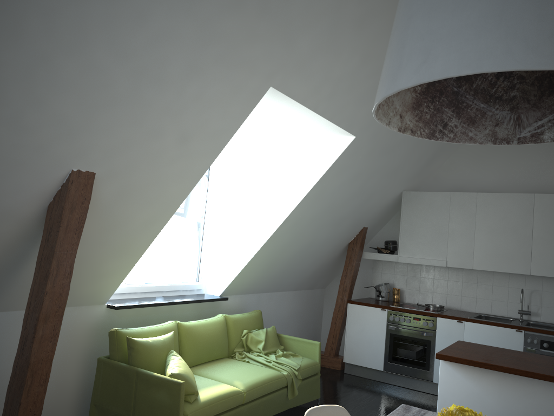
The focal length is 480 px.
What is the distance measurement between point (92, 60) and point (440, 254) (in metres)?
4.73

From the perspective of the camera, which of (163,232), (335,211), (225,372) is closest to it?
(225,372)

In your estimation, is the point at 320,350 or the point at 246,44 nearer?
the point at 246,44

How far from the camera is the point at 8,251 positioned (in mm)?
2803

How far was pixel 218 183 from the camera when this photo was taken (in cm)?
519

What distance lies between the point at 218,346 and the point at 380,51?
288 cm

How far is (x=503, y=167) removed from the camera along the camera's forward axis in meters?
5.98

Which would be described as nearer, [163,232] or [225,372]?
[225,372]

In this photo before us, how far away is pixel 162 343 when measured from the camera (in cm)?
361

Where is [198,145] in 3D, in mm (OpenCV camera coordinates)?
(-518, -411, 3158)

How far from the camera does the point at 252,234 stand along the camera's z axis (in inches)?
192

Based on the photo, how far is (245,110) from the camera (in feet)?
10.5

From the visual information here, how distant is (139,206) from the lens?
3.23 metres

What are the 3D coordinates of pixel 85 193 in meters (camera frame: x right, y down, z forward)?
(-1.10, -0.08, 2.75)

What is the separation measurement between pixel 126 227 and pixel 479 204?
13.6 ft

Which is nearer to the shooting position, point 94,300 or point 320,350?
point 94,300

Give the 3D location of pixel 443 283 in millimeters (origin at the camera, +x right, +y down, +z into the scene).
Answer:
(2160, 970, 6209)

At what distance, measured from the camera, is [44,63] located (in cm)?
214

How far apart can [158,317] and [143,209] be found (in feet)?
4.66

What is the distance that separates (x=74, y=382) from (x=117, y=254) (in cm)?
106

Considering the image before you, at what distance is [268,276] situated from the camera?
17.9 ft

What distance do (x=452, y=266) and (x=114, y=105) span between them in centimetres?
453

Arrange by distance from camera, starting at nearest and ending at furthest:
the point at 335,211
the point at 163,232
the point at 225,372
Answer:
the point at 225,372, the point at 335,211, the point at 163,232
